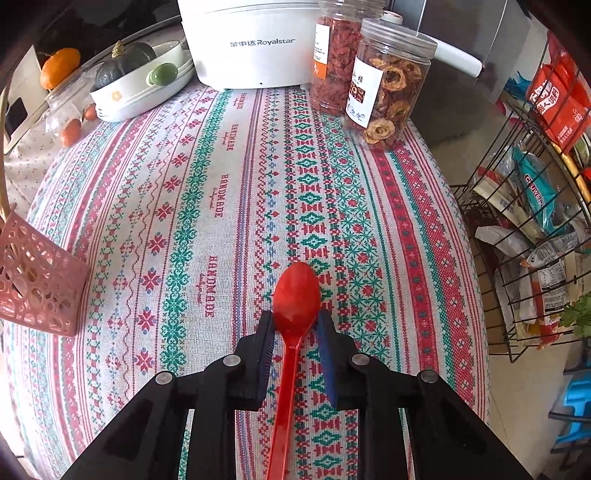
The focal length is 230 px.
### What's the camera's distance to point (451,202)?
16.7 cm

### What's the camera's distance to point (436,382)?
6.3 cm

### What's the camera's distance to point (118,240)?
14.7 cm

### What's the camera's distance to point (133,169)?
17.5 cm

